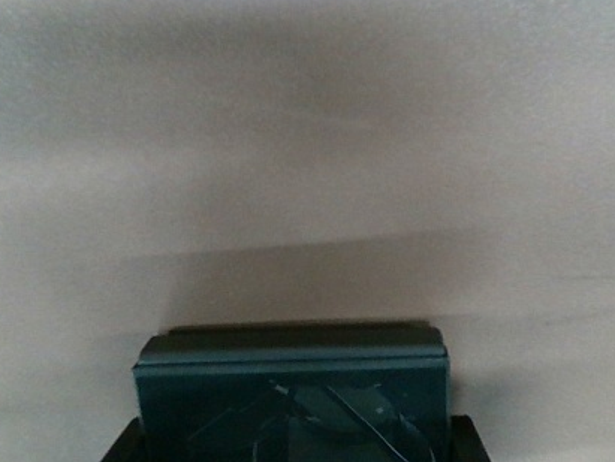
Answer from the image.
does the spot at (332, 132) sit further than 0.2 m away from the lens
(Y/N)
N
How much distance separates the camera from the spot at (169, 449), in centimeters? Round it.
14 cm
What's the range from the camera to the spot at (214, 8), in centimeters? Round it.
12 cm
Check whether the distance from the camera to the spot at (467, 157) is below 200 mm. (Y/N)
Y
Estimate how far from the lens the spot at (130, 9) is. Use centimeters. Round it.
12 cm
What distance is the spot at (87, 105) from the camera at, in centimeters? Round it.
13 cm
